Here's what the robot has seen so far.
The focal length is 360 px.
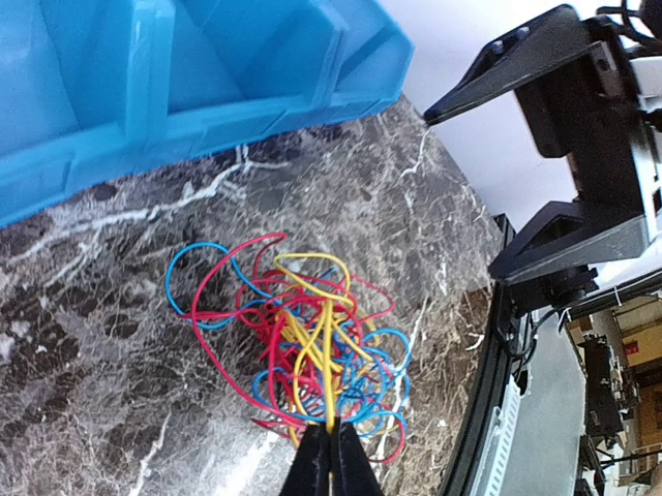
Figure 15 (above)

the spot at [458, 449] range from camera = 308 millimetres
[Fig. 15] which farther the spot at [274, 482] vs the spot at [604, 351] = the spot at [604, 351]
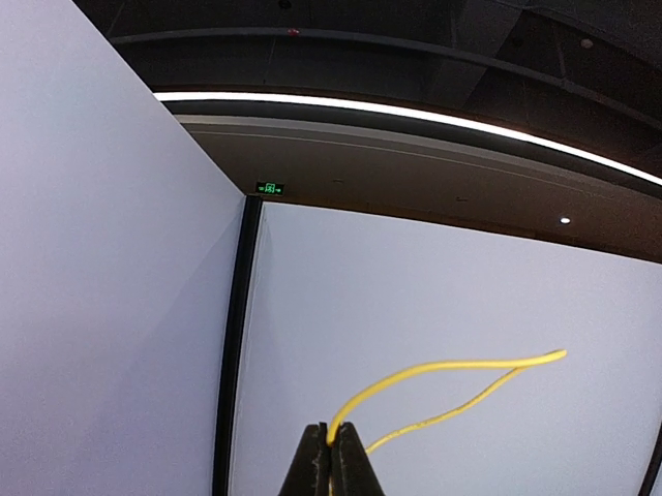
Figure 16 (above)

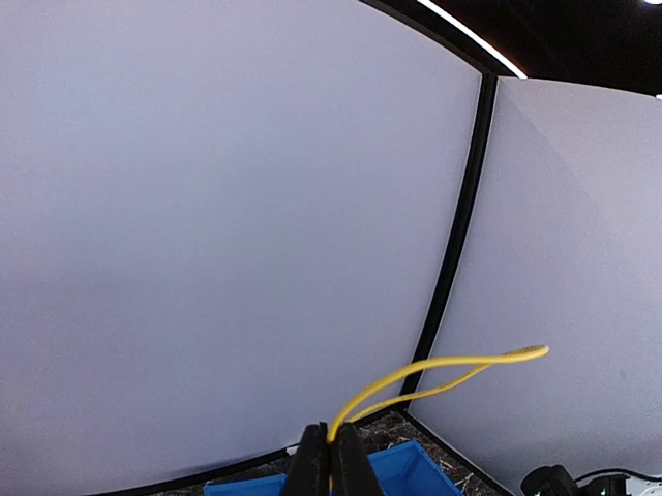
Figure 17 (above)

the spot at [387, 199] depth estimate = 679 millimetres
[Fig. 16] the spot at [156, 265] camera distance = 370 millimetres
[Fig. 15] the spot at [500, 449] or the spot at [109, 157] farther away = the spot at [500, 449]
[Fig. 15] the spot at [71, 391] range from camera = 140 millimetres
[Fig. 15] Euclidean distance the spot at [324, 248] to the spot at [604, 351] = 3722 millimetres
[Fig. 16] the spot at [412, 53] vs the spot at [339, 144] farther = the spot at [339, 144]
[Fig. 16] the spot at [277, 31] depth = 1898 millimetres
